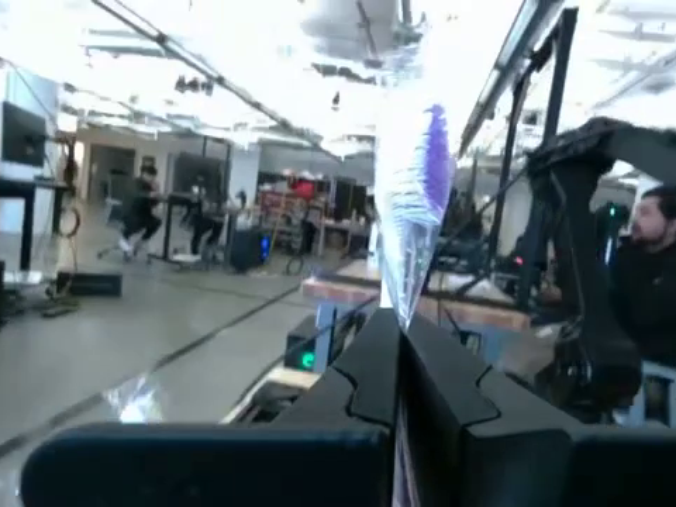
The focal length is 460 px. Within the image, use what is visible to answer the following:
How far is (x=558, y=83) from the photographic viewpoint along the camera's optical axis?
197.0cm

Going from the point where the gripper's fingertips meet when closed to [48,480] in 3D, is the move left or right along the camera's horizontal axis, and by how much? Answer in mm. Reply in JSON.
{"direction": "left", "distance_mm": 36}

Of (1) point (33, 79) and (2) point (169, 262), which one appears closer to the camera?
(1) point (33, 79)

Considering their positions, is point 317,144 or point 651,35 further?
point 317,144

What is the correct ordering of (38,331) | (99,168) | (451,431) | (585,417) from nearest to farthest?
(451,431) < (585,417) < (38,331) < (99,168)

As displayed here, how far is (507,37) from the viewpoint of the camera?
9.351 ft

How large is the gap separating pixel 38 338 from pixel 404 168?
322.2 cm

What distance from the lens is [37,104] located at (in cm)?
422.4

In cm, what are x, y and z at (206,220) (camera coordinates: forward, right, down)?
(492.5, -140.6, -35.3)

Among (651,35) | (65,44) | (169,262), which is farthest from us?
(169,262)

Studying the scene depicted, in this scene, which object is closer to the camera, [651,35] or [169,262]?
[651,35]

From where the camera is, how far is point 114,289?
3.760 metres

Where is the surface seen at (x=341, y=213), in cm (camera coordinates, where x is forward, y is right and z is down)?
(505.5, 4.1, -44.2)

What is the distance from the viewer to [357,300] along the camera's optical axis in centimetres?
153.5

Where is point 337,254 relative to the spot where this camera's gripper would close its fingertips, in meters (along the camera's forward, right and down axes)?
(4.964, -0.018, -0.011)

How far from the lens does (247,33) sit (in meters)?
3.976

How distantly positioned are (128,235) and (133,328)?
175.2 cm

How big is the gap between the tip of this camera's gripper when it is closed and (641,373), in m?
0.501

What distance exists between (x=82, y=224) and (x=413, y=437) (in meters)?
5.077

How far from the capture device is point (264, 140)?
16.508 feet

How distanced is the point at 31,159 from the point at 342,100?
2.887 meters

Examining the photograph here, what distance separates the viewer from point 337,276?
1700mm

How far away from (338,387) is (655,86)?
4550 millimetres

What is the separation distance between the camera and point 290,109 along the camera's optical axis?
194.47 inches

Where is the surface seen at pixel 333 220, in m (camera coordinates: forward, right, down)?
(5.057, -0.052, -0.364)

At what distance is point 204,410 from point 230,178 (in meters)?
3.274

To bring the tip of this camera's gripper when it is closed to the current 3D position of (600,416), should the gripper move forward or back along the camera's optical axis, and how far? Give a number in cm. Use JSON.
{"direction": "forward", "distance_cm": 38.1}
